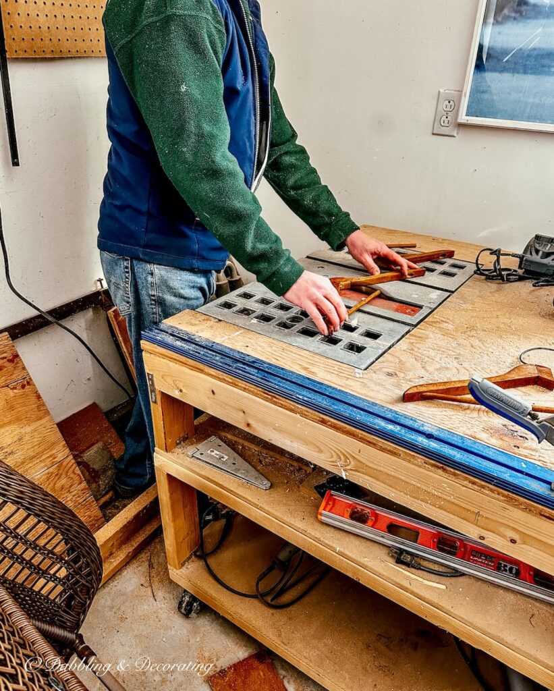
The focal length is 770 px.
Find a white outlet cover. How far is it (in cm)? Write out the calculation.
Position in the image: (447, 113)
Endpoints: (444, 136), (450, 89)
Size in pixels = √((450 − 444)² + (136 − 89)²) = 47 px
Actual size ≈ 12.0 cm
Depth = focal length × actual size / size in pixels = 770 × 12.0 / 47 = 196.6 cm
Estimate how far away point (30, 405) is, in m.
1.931
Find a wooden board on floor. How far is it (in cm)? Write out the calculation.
Position in the image: (128, 532)
Endpoints: (102, 582), (156, 489)
Size in pixels = √((156 − 102)² + (582 − 489)²) = 108 px
Actual size ≈ 27.7 cm
Depth = focal length × actual size / size in pixels = 770 × 27.7 / 108 = 197.5 cm
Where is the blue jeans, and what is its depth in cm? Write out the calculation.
Position in the image: (142, 314)
Endpoints: (133, 488), (156, 264)
Size in pixels = √((156 − 133)² + (488 − 264)²) = 225 px
Actual size ≈ 50.4 cm
Depth = focal length × actual size / size in pixels = 770 × 50.4 / 225 = 172.5 cm
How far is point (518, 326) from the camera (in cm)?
154.8
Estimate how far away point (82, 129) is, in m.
1.977
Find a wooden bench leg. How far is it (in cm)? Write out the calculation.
Position in the image: (173, 488)
Endpoints: (169, 395), (179, 568)
Size in pixels = √((179 − 169)² + (568 − 395)²) = 173 px
Actual size ≈ 39.1 cm
Depth = focal length × actual size / size in pixels = 770 × 39.1 / 173 = 174.0 cm
